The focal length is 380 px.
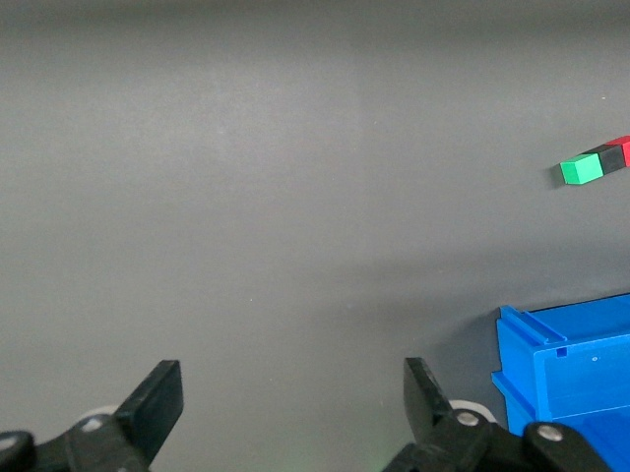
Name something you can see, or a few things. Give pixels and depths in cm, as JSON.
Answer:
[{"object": "empty blue bin", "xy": [571, 365], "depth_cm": 63.5}]

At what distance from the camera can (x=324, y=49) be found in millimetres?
549

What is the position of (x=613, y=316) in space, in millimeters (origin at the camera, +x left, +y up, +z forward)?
(-431, -111, 552)

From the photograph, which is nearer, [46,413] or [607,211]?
[607,211]

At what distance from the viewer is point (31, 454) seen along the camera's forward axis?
9.9 centimetres

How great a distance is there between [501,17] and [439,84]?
4.96 inches

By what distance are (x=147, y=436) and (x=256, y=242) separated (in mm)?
482

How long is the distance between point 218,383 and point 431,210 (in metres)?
0.447

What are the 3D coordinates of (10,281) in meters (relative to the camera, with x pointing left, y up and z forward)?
(0.488, -0.066, 0.600)

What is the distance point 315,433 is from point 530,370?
0.358 m

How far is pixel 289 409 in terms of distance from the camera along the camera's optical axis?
0.643 metres

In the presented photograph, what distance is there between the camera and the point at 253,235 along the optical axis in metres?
0.596

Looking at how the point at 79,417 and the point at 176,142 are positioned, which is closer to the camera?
the point at 176,142

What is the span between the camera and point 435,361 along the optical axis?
0.632 metres

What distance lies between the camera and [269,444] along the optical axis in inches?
25.77

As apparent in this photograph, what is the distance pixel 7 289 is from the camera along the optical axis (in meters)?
0.602

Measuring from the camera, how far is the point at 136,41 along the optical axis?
542 mm

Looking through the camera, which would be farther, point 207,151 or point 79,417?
point 79,417
